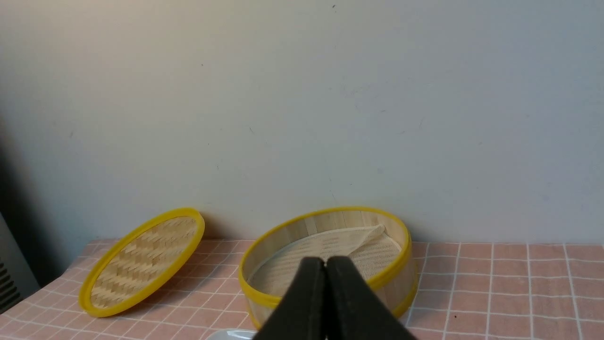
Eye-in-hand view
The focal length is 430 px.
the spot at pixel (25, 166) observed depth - 42.6in.
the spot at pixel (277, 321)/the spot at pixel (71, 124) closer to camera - The spot at pixel (277, 321).
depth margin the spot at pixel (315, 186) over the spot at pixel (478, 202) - 4.3in.
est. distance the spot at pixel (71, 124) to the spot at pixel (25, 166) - 9.6in.
